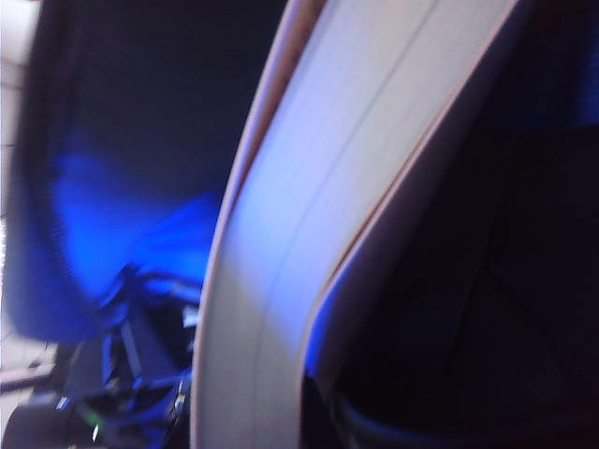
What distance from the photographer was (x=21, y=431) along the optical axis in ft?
0.97

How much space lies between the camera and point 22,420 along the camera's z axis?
30.0 cm

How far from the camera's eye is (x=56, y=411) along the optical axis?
30.5 cm

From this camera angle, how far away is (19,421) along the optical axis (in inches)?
11.78
